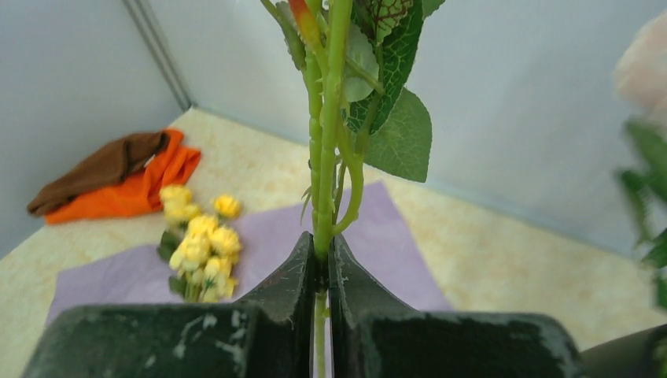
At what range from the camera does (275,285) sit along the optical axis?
0.086 meters

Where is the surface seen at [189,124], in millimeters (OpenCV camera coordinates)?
(-324, -151, 758)

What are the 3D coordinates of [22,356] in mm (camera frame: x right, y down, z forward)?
(-426, 225, 461)

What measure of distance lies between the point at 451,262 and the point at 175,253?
0.391 metres

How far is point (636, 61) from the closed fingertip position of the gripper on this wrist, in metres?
0.162

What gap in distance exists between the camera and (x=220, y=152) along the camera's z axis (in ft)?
2.251

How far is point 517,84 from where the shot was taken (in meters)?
0.401

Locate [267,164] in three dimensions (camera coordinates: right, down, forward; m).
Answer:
(-0.126, -0.052, 0.650)

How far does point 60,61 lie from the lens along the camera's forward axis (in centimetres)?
59.2

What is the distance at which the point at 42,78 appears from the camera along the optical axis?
1.900 ft

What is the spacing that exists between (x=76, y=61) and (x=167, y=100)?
20.0 cm

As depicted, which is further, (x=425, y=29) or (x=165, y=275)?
(x=165, y=275)

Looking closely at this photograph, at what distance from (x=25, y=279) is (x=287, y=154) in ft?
1.553

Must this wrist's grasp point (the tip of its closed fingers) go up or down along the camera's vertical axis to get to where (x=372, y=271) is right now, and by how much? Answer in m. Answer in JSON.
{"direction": "down", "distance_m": 0.094}

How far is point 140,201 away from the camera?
57.3cm

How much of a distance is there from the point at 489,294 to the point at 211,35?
0.631 meters

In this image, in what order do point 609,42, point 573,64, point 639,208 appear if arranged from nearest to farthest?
point 639,208 → point 609,42 → point 573,64

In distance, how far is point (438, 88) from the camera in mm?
459

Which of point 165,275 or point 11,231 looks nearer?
point 165,275

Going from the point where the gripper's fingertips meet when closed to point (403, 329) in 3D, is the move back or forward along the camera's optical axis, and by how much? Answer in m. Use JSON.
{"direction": "back", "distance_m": 0.117}

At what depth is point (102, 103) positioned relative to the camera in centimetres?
67.5

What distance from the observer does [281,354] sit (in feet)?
0.159

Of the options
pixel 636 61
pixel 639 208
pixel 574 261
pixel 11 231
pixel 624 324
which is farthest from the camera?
pixel 11 231

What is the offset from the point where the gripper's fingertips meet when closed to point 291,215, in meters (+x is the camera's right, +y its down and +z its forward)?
(-0.066, 0.019, 0.416)

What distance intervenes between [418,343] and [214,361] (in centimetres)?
1.9

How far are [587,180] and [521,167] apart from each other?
0.078 meters

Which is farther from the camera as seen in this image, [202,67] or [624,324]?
[202,67]
